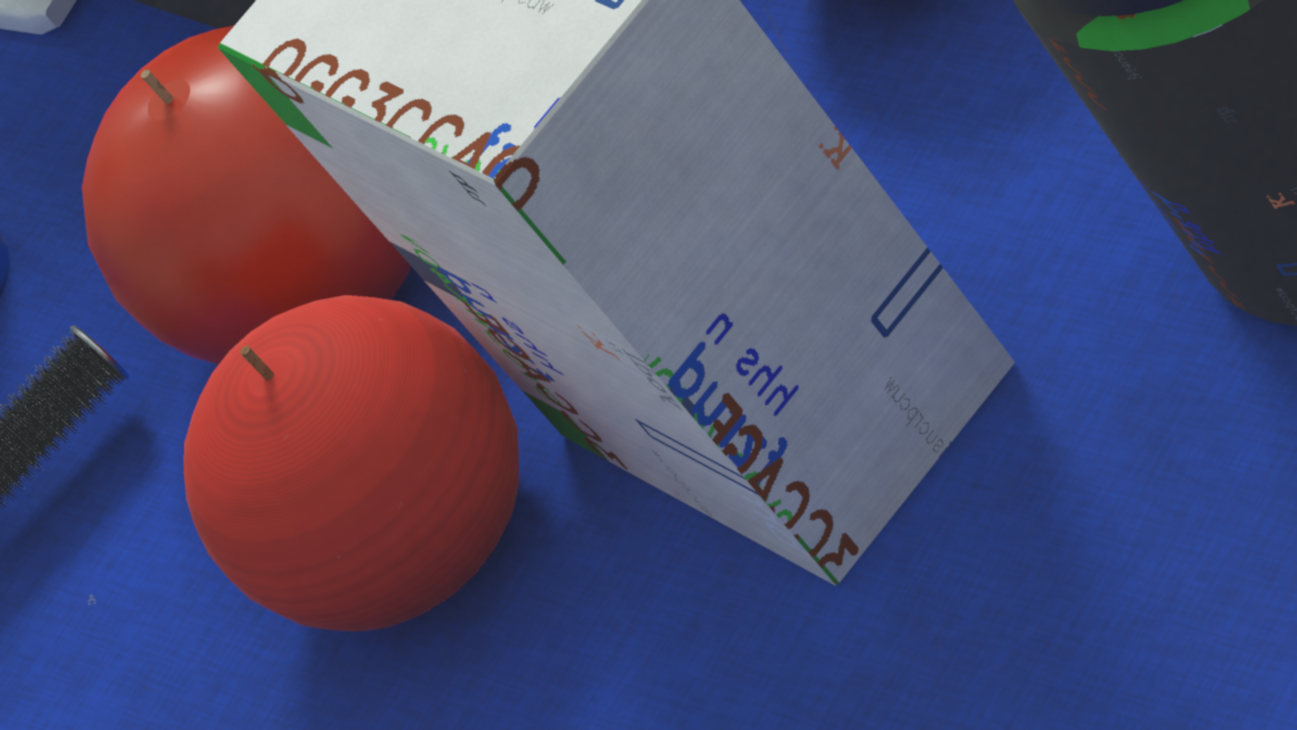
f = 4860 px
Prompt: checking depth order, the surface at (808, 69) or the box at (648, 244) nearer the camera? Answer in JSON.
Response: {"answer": "box at (648, 244)"}

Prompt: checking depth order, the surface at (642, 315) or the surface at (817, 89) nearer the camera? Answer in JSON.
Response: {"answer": "surface at (642, 315)"}

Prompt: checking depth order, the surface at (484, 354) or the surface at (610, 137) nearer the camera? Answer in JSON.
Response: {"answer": "surface at (610, 137)"}

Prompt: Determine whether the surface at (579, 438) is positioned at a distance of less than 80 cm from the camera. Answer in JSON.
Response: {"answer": false}

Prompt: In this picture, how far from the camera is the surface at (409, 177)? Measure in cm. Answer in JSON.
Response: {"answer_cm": 101.0}

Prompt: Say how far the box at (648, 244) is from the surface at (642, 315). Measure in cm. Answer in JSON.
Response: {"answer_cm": 1.6}

